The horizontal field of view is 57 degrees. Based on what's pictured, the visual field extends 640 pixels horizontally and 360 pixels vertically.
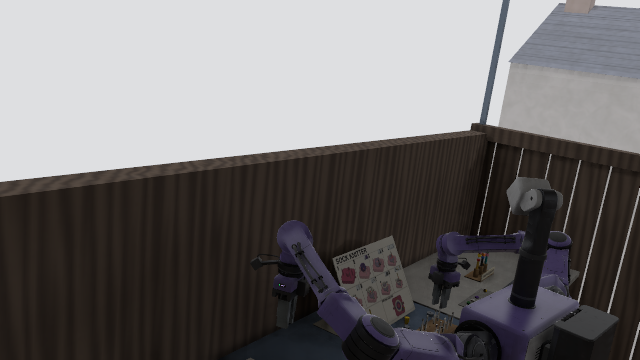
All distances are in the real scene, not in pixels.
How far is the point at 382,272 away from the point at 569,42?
45.016 ft

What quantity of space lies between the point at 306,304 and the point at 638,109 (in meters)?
12.621

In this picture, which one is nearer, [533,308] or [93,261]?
[93,261]

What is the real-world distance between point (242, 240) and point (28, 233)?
0.675 metres

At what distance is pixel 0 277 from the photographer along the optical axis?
118.4 centimetres

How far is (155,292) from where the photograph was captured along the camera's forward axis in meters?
1.536

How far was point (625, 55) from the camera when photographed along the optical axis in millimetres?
13210

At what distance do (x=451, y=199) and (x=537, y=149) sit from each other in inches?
21.22

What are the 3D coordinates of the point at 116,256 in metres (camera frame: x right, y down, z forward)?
(-0.483, 0.182, 1.406)

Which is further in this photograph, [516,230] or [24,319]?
[516,230]

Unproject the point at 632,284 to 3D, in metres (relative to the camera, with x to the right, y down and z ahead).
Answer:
(1.571, 0.525, 2.977)

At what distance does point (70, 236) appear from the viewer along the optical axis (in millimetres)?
1292

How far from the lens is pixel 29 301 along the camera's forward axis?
4.097ft

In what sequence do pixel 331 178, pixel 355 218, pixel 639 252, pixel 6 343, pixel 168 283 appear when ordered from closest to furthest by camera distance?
1. pixel 6 343
2. pixel 168 283
3. pixel 331 178
4. pixel 355 218
5. pixel 639 252

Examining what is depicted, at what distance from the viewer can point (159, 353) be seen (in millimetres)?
1601

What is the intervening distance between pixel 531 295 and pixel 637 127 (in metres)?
12.896

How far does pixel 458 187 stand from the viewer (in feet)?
10.249

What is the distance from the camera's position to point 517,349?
1.330m

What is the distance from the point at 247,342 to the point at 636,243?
82.36 inches

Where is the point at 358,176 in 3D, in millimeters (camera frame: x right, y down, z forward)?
(146, -13, 2245)

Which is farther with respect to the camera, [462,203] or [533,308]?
[462,203]

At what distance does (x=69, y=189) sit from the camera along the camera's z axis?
126.3 centimetres

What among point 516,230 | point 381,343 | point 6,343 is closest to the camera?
point 381,343
